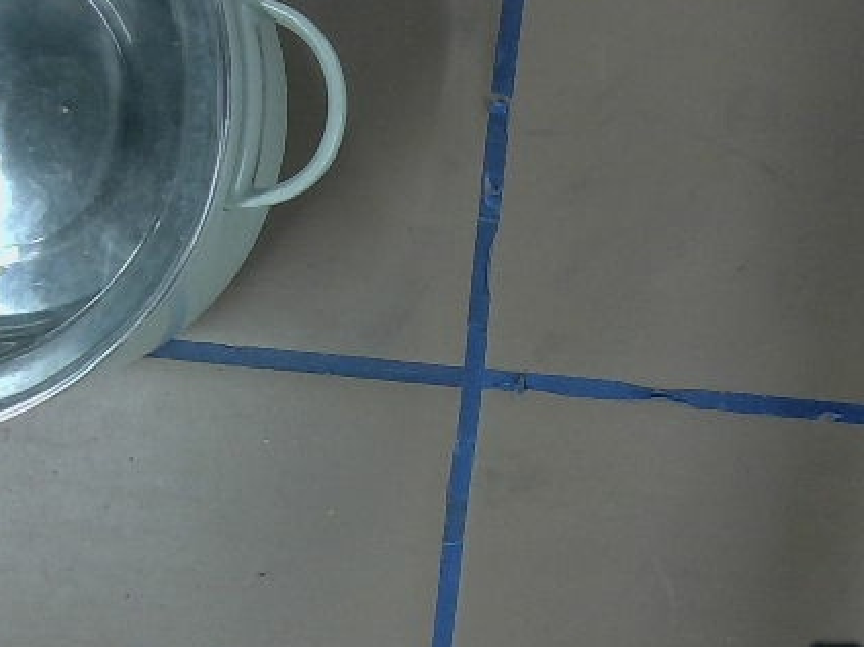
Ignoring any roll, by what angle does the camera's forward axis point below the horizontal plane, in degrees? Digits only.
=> 82
